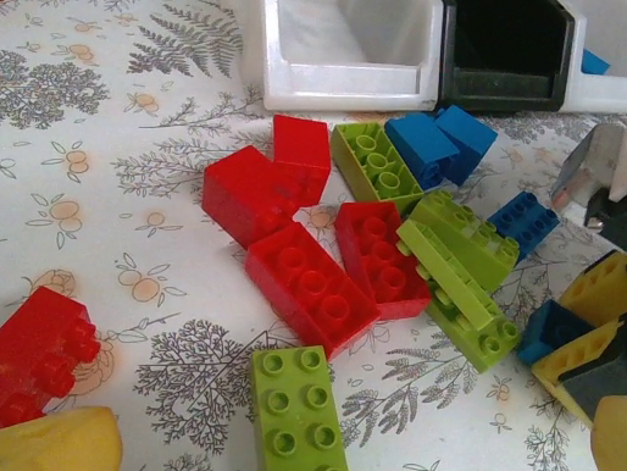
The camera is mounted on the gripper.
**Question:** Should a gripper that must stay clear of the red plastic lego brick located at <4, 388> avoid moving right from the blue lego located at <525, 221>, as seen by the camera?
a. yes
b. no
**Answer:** b

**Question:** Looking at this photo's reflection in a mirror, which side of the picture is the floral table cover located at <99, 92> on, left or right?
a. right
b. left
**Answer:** a

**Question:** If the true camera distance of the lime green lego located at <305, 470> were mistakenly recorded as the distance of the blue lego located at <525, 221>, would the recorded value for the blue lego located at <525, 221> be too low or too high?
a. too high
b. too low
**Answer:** b

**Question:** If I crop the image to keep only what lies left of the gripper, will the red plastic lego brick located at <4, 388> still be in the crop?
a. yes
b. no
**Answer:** a

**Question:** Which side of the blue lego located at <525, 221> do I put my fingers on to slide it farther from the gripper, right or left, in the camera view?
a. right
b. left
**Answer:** b

